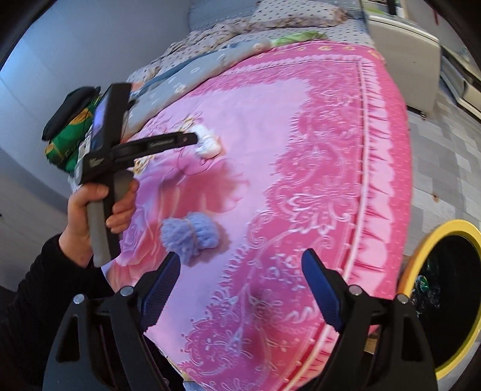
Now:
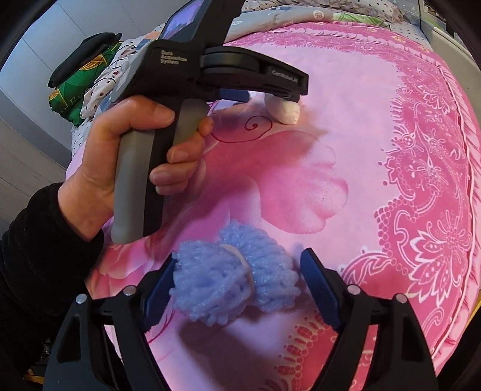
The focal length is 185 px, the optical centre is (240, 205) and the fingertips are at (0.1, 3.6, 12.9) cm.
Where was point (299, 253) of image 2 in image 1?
[224, 221]
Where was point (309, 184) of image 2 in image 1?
[229, 186]
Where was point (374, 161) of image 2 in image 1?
[268, 163]
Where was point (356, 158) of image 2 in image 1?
[257, 165]
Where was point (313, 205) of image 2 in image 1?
[230, 196]
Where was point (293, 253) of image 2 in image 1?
[221, 222]
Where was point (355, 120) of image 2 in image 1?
[264, 140]
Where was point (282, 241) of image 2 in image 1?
[214, 217]
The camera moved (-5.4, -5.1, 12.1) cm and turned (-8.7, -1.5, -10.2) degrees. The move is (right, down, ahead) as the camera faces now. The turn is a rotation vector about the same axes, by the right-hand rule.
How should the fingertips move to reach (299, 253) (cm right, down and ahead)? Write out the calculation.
Same point in image 1: (224, 221)
Lens distortion: small
Without the rotation = (224, 221) rotated by (8.7, 1.5, 10.2) degrees = (229, 190)
Parallax in x = 229 - 299 = -70 px
Pixels from centre = 229 - 240 = -11 px
Depth = (focal length × move right - pixels from centre × move ahead) / parallax = (185 × (-5.4) - (-11) × 12.1) / (-70) = (-999 - (-133.1)) / (-70) = -865.9 / (-70) = 12.4 cm
Right of the camera ≈ 4.2 cm
Down from the camera ≈ 3.4 cm
Offset = (right, down, depth) - fingertips = (4.2, 3.4, 12.4) - (0.1, 3.6, 12.9) = (4.1, -0.2, -0.5) cm
Would closing now pinch that exact spot? maybe
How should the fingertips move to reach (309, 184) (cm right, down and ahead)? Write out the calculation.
Same point in image 1: (229, 186)
Lens distortion: small
Without the rotation = (229, 186) rotated by (8.7, 1.5, 10.2) degrees = (240, 156)
Parallax in x = 240 - 309 = -69 px
Pixels from centre = 240 - 240 = 0 px
Depth = (focal length × move right - pixels from centre × move ahead) / parallax = (185 × (-5.4) - 0 × 12.1) / (-69) = (-999 - 0) / (-69) = -999 / (-69) = 14.5 cm
Right of the camera ≈ 5.7 cm
Down from the camera ≈ -1.7 cm
Offset = (right, down, depth) - fingertips = (5.7, -1.7, 14.5) - (0.1, 3.6, 12.9) = (5.6, -5.3, 1.6) cm
Would closing now pinch that exact spot? no
